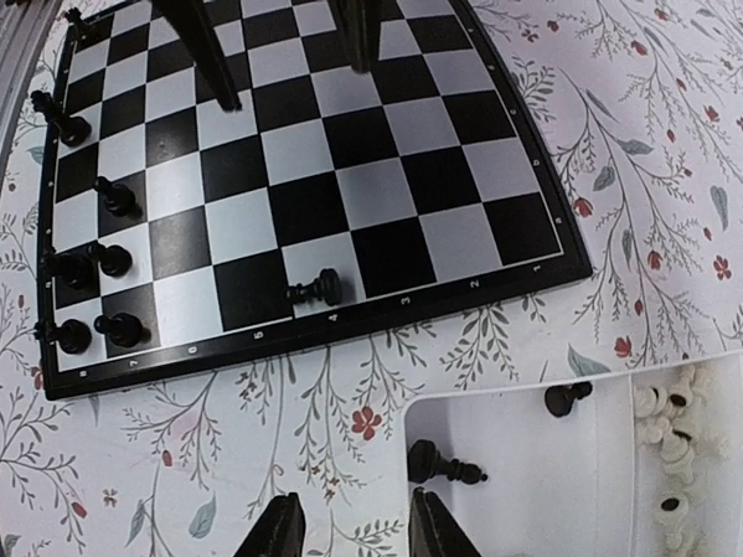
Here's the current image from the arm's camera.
I can touch the chessboard at pixel (404, 179) with my fingertips by moving three centimetres to the right, five centimetres up and thirteen centimetres forward.
To reach the small black plastic pawn at pixel (562, 396), the hand has to go right.
In the pointing direction, the distance still to close between the jaws and the small black plastic pawn at pixel (562, 396) is seven centimetres.
